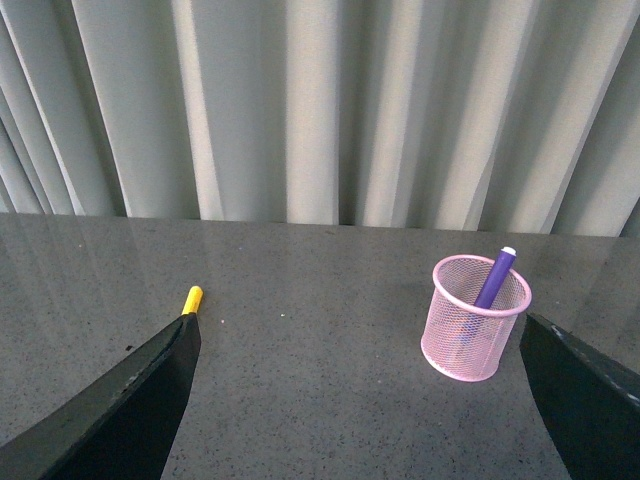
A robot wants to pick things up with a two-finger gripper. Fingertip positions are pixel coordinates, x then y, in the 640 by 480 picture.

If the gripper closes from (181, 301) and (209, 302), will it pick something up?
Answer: Yes

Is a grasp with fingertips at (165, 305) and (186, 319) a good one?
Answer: No

